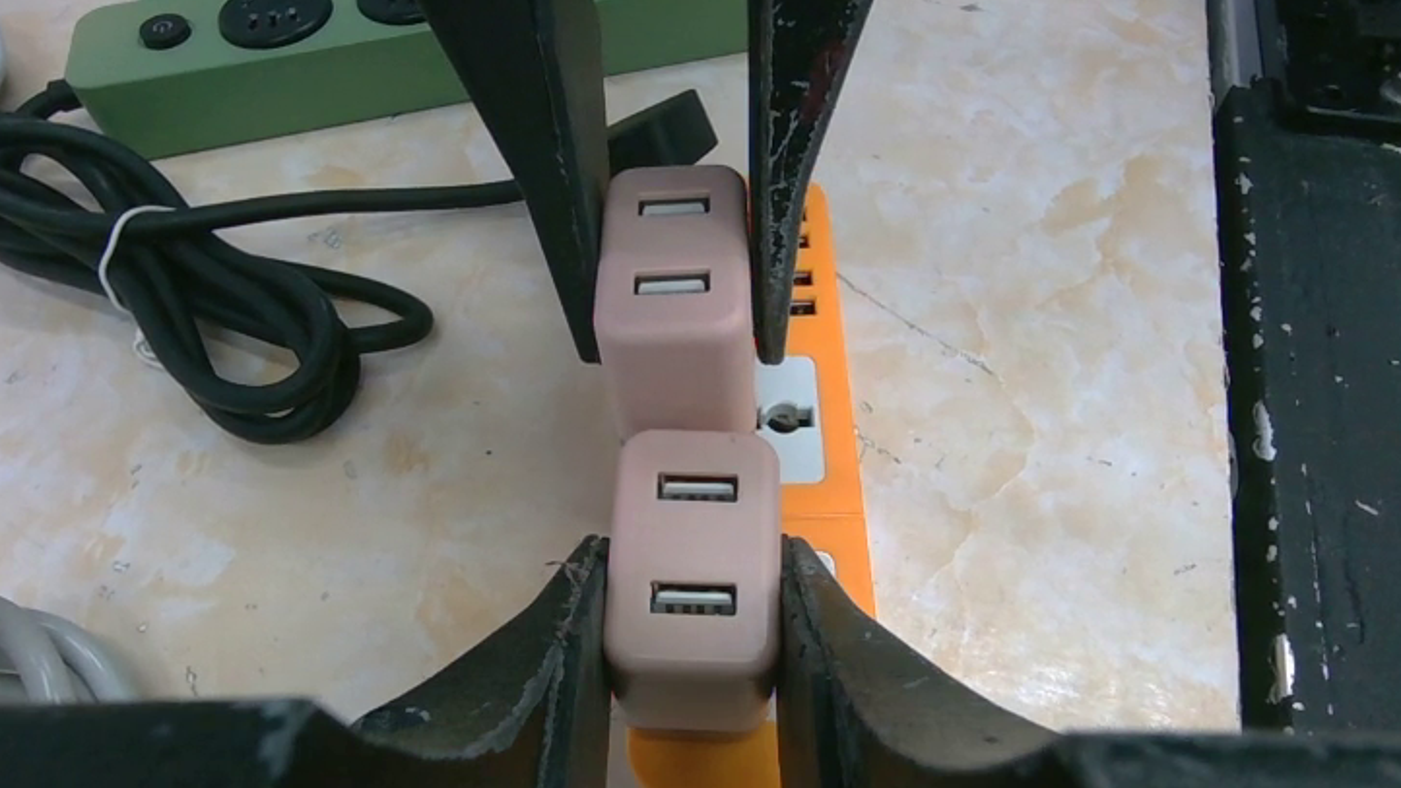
Input: What would you say the width of the plug at 689,633 is?
Output: 2.5 cm.
Input: Please tell me how long the plug at 689,633 is.
Output: 4.6 cm.
Input: depth of the orange power strip at 707,779
Output: 14.8 cm.
Input: Depth comparison between the plug at 689,633 and the white power strip at 798,391: which is farther?
Output: The white power strip.
